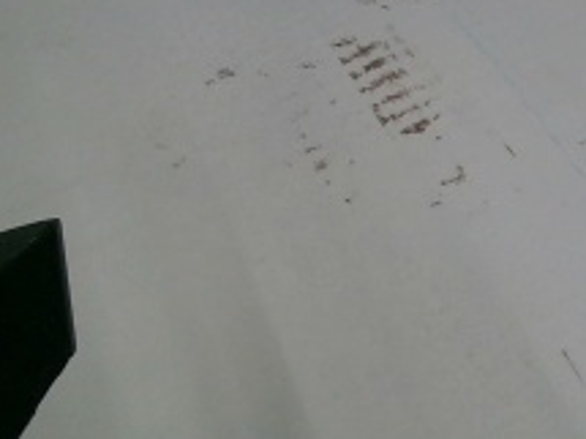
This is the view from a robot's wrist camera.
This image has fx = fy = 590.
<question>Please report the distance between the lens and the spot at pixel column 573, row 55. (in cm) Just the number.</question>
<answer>32.4</answer>
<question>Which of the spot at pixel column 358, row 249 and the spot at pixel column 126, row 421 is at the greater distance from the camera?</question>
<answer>spot at pixel column 358, row 249</answer>
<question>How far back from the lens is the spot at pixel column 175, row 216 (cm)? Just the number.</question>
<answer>27.1</answer>
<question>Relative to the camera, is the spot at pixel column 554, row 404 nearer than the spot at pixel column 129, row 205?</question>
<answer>yes</answer>
